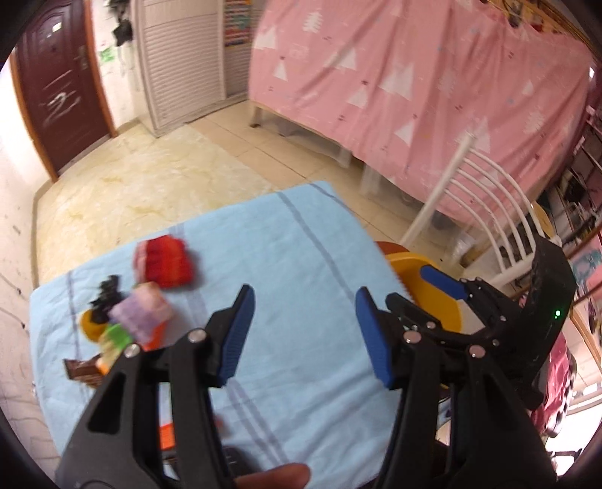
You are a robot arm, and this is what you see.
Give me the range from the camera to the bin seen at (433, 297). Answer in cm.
Somewhere near 45.1 centimeters.
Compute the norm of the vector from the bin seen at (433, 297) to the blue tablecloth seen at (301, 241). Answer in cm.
Estimated: 35.4 centimeters.
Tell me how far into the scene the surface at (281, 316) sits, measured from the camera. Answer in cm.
About 24.1 centimeters from the camera.
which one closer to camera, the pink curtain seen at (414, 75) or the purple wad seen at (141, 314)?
It looks like the purple wad is nearer.
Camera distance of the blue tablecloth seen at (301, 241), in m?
It's about 0.299 meters away.
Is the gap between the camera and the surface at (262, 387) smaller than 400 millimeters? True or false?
True
